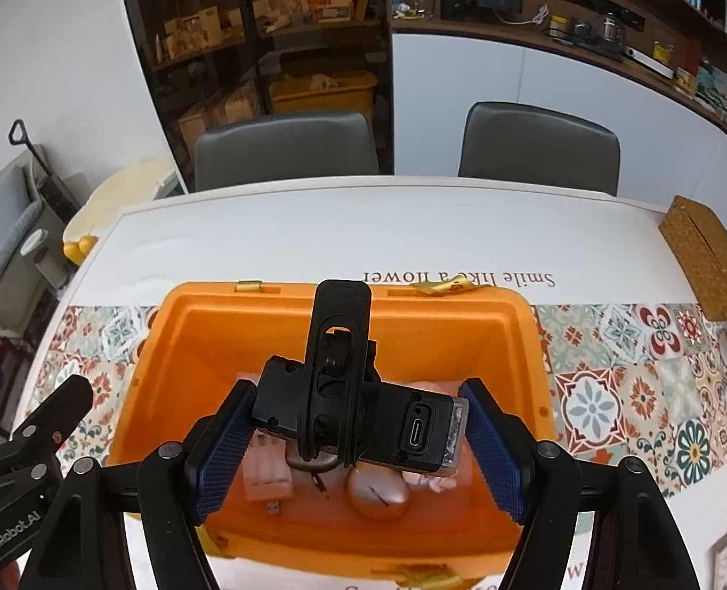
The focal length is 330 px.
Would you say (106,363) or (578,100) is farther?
(578,100)

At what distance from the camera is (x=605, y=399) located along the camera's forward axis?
0.998ft

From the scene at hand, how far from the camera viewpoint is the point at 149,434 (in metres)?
0.19

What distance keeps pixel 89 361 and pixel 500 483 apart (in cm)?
55.3

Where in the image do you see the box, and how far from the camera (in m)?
(332, 549), 0.140 m

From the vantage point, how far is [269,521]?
0.803 ft

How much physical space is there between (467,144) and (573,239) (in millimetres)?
271

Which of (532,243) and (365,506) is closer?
(365,506)

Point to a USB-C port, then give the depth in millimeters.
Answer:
(417, 434), 95 millimeters

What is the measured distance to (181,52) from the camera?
2.565ft

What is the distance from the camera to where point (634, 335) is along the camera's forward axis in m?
0.35

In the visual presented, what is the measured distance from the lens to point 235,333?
276 mm

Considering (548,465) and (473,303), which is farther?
(473,303)

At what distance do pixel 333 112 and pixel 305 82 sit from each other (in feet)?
2.21

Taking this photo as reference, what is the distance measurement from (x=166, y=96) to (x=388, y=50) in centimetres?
81.3

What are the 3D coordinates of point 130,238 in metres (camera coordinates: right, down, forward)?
(-0.479, -0.118, 0.546)

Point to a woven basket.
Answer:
(707, 256)

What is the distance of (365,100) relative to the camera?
39.33 inches

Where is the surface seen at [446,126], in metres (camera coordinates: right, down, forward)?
(0.259, -0.525, 0.906)

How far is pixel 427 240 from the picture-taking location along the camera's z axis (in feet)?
1.57
